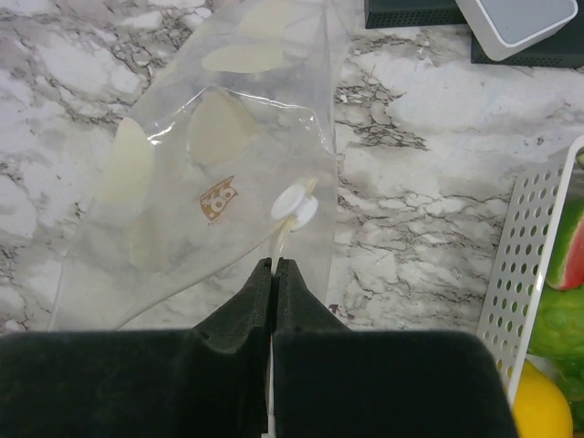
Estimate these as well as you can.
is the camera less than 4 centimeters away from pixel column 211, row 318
No.
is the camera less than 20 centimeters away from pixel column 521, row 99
No.
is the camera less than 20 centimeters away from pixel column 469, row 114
No.
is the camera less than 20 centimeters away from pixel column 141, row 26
No.
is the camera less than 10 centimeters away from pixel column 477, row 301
No.
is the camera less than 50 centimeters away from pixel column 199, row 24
Yes.
